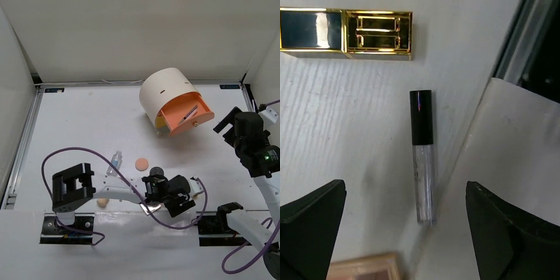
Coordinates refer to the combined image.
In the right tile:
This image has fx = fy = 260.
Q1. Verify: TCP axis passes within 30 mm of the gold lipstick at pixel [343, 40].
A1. Nope

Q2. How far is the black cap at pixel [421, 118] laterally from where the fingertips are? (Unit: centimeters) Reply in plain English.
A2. Compared with the fingertips, the black cap at pixel [421, 118] sits off to the side by 1.0 cm right.

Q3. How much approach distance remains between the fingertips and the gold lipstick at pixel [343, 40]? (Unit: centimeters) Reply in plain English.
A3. The approach depth from the fingertips to the gold lipstick at pixel [343, 40] is about 5.4 cm.

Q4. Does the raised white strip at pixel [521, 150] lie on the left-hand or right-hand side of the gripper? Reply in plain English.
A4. The raised white strip at pixel [521, 150] lies to the gripper's right.

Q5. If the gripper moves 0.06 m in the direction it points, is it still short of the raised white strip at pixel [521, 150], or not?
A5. Nope

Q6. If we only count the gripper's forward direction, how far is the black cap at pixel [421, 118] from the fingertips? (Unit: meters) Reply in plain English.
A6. Moving straight along its axis, the tool tip reaches the level of the black cap at pixel [421, 118] after 0.036 m.

